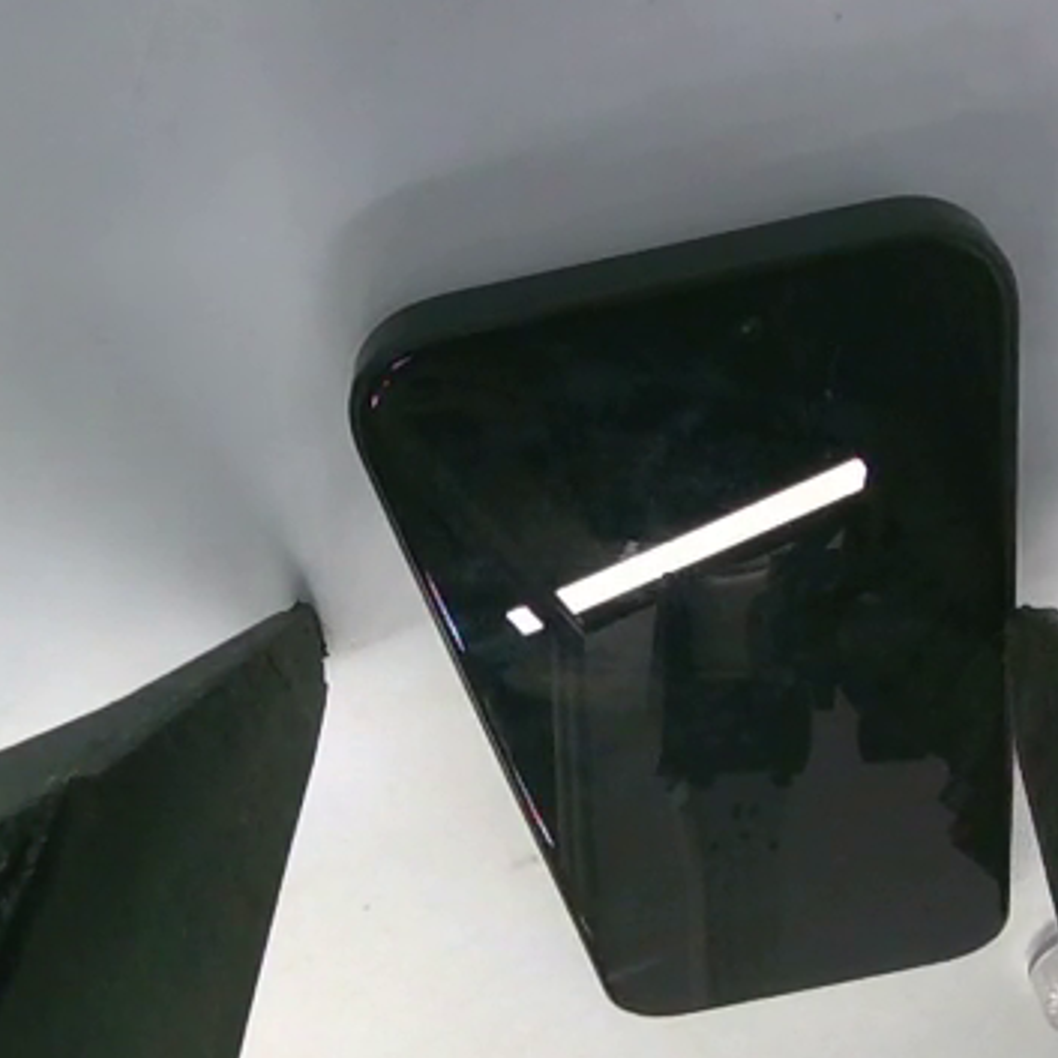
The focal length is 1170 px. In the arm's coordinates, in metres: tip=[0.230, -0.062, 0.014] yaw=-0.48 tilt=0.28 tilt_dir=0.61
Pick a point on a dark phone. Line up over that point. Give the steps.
Dark phone: pixel (699, 481)
Going straight down, the gripper lands at: (657, 639)
Offset right in the image ≈ 0.005 m
Offset up in the image ≈ 0.025 m
Image right, in the arm's axes = (cos(yaw), sin(yaw)) = (cos(-0.48), sin(-0.48)) = (0.887, -0.462)
Image up, in the arm's axes = (-sin(yaw), cos(yaw)) = (0.462, 0.887)
Move = offset right × image right + offset up × image up = 0.005 × (0.887, -0.462) + 0.025 × (0.462, 0.887) = (0.016, 0.020) m
Goal = tip + move = (0.230, -0.062) + (0.016, 0.020) = (0.246, -0.042) m
Distance to move = √(0.016² + 0.020²) = 0.026 m
Lined up before the move (within 0.02 m)? 0.026 ≥ 0.02, so no
